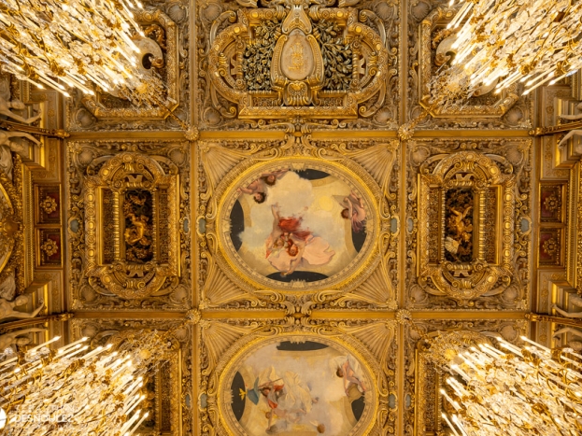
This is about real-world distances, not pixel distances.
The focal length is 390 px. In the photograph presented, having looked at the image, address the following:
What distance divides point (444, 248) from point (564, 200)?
9.68ft

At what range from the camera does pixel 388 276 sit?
30.8 ft

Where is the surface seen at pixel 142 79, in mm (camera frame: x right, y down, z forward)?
(-2832, -2642, 7559)

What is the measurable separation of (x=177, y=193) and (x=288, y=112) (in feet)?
10.6

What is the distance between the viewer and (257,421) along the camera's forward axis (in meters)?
9.68

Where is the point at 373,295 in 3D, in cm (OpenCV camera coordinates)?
(201, 189, 949)

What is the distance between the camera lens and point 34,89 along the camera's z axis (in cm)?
918

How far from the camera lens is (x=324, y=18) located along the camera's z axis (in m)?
8.97

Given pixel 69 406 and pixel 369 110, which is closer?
pixel 69 406

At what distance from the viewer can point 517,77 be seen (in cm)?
648

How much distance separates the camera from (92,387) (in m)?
5.90

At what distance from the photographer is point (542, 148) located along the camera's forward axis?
350 inches

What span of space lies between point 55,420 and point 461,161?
8.84 meters

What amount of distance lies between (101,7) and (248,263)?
588 cm

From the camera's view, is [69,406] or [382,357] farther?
[382,357]

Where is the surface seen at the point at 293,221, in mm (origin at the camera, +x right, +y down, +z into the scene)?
(72, 88, 9314)

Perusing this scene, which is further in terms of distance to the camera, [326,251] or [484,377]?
[326,251]

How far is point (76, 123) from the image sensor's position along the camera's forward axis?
30.6ft

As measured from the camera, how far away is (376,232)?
9.30 metres

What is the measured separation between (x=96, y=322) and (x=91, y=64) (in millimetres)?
6247

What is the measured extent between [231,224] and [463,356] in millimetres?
5733
